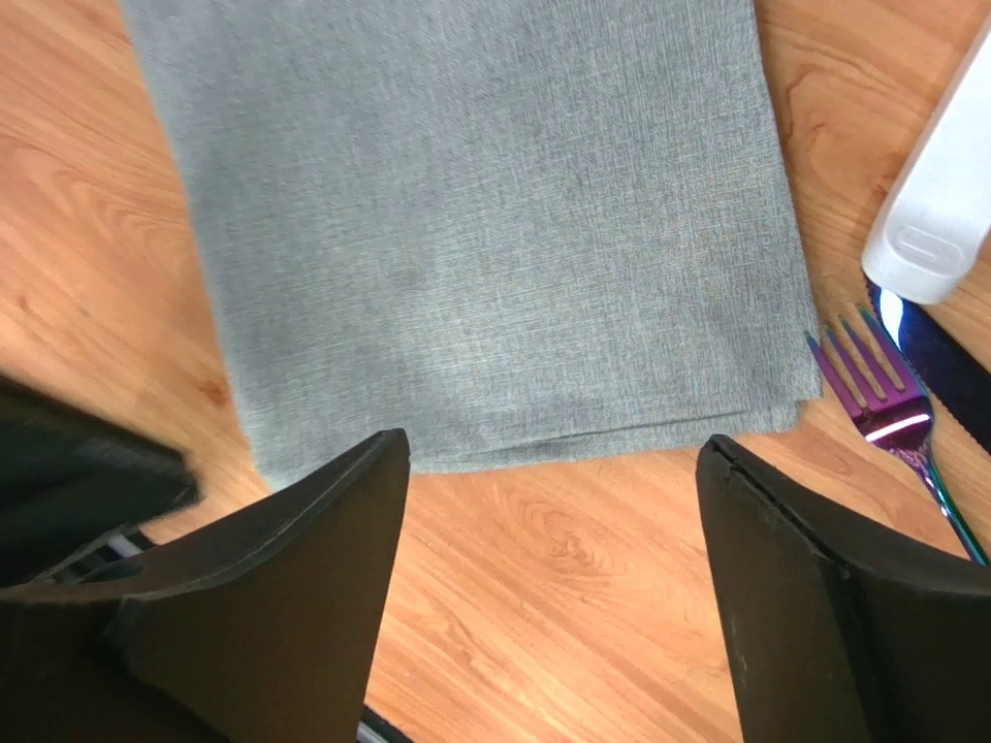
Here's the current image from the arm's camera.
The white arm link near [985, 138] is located 16.2cm from the end effector's fingertips.
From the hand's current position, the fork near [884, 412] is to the right.
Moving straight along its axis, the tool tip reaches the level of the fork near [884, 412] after 6.1cm.
